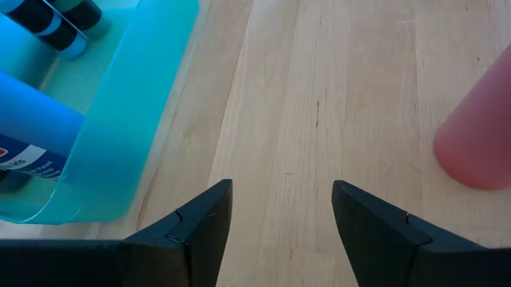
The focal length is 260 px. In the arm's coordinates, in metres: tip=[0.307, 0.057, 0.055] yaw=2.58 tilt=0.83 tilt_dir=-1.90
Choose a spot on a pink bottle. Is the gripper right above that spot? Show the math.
Pink bottle: pixel (473, 139)
Spot straight below the gripper: (298, 218)
Error right in the picture ≈ 0.091 m
Error up in the picture ≈ 0.026 m
Picture right, in the arm's axes = (cos(yaw), sin(yaw)) = (cos(2.58), sin(2.58)) = (-0.846, 0.533)
Picture up, in the arm's axes = (-sin(yaw), cos(yaw)) = (-0.533, -0.846)
Move = error right * picture right + error up * picture up = 0.091 * (-0.846, 0.533) + 0.026 * (-0.533, -0.846) = (-0.091, 0.027) m
Goal = tip + move = (0.307, 0.057) + (-0.091, 0.027) = (0.216, 0.084) m
Distance to move = sqrt((-0.091)^2 + 0.027^2) = 0.095 m
Lined up (within 0.02 m)? 0.095 >= 0.02, so no
